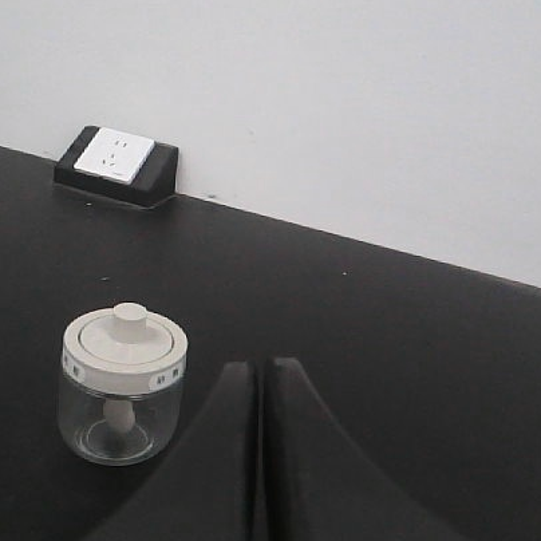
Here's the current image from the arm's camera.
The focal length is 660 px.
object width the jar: 7.7cm
